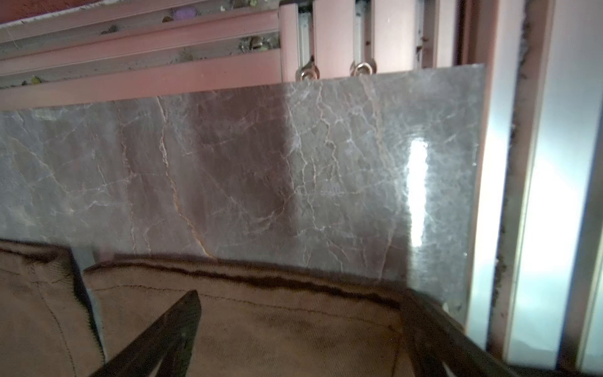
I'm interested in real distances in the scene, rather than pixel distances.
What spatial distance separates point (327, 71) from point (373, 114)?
37 millimetres

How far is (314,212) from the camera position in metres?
0.111

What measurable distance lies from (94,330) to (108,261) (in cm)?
5.6

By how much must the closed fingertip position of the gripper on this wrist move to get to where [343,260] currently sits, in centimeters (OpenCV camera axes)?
(2.6, -1.2, 1.8)

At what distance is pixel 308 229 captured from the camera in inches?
4.45

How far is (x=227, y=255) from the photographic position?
0.125 m

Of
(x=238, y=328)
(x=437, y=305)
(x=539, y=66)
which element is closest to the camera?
(x=539, y=66)

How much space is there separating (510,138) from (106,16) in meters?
0.274

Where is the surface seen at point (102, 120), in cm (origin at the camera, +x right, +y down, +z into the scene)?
(-11.5, -3.4, 12.5)

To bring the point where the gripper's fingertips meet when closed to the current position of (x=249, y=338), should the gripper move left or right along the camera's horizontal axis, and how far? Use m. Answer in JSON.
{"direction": "left", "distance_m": 0.028}

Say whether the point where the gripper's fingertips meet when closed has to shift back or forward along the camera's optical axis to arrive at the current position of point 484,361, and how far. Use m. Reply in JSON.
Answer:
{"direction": "back", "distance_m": 0.035}

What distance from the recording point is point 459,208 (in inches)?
3.85

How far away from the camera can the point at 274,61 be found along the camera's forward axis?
11.9 cm

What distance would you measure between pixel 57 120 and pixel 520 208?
0.829ft

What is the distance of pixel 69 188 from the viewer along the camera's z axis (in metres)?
0.139

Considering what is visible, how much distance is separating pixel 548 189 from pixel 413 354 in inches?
3.38

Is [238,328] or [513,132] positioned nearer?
[513,132]

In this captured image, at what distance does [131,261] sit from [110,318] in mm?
47

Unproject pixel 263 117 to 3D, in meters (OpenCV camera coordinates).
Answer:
(-0.017, -0.031, 0.107)

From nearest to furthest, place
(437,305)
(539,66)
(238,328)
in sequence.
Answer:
(539,66), (437,305), (238,328)

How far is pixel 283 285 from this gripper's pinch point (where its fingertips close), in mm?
26

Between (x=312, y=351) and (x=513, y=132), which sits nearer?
(x=513, y=132)

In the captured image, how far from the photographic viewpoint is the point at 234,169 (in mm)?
115

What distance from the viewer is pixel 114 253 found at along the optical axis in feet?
0.464

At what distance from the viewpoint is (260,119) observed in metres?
0.108

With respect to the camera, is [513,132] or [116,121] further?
[116,121]

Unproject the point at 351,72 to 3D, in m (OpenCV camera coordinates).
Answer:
(0.029, -0.055, 0.114)
